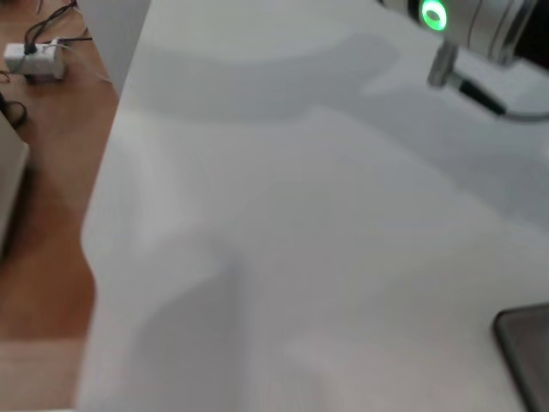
- How far is point (207, 99) from where the picture was taken, in inches? Just the number.
= 18.4
- checking depth order, point (493, 130) or point (74, 255) nearer the camera?
= point (493, 130)
- I'd like the distance from the camera to point (395, 334). Answer in inches. Just the number.
= 13.2
- Point (207, 99) from point (328, 159), distance, in inches? Just the number.
= 5.1
- dist point (395, 334) to point (493, 130), in inches? Just the number.
= 7.5
- Is point (328, 159) nearer to the camera than point (85, 278), or the other way round?
= point (328, 159)
- For this image, determine the depth of point (307, 115). Answer in inches. Just the number.
= 17.7
- How far does point (74, 255) sit from point (307, 115), in inches? Just the number.
= 36.7
